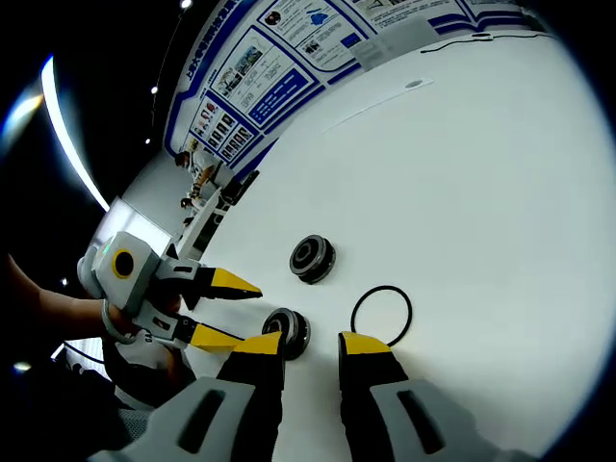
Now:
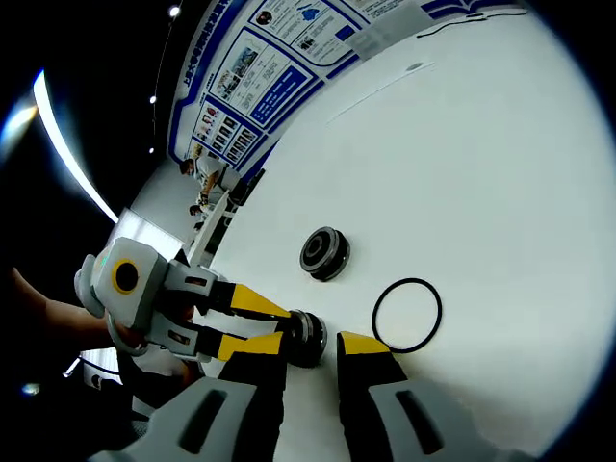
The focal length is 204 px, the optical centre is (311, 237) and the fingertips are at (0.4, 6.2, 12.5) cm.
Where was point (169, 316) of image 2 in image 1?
[156, 305]
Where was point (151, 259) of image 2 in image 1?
[145, 252]
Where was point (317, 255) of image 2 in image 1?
[305, 260]
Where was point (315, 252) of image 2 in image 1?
[303, 257]
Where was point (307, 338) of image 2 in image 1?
[293, 335]
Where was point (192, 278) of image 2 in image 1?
[181, 267]
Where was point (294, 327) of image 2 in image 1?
[283, 324]
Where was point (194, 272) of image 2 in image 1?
[184, 263]
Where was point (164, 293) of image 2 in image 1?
[155, 282]
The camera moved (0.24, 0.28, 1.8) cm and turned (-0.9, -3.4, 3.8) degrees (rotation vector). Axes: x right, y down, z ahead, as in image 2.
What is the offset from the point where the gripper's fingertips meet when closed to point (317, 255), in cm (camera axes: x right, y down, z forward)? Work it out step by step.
In image 1: (305, 260)
Lens distortion: small
Corrected for the turn = (305, 260) rotated by (0.9, 3.4, -3.8) degrees = (319, 257)
Shift in x = 319 − 317 = 2 px, too small to triangulate
Depth by eye ≈ 15.6 cm
Right of the camera = (x − centre x) × depth / focal length = (317 − 311) × 15.6 / 204 = 0.5 cm
Down from the camera = (y − centre y) × depth / focal length = (255 − 237) × 15.6 / 204 = 1.4 cm
From the fingertips = (right, down, depth) − fingertips = (0.5, 1.4, 15.6) − (0.4, 6.2, 12.5) = (0.1, -4.8, 3.1) cm
Between the fingers? no
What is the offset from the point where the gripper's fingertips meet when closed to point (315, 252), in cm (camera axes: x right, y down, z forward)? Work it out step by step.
In image 1: (303, 257)
Lens distortion: small
Corrected for the turn = (303, 257) rotated by (0.9, 3.4, -3.8) degrees = (316, 254)
Shift in y = 254 − 252 = 2 px, too small to triangulate
Depth by eye ≈ 15.8 cm
Right of the camera = (x − centre x) × depth / focal length = (315 − 311) × 15.8 / 204 = 0.3 cm
Down from the camera = (y − centre y) × depth / focal length = (252 − 237) × 15.8 / 204 = 1.2 cm
From the fingertips = (right, down, depth) − fingertips = (0.3, 1.2, 15.8) − (0.4, 6.2, 12.5) = (-0.1, -5.0, 3.3) cm
Between the fingers? no
